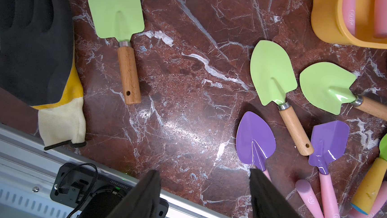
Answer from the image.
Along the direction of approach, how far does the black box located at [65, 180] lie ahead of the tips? approximately 102mm
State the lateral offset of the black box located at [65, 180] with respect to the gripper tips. 233mm left
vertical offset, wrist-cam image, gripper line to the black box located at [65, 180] 152mm down
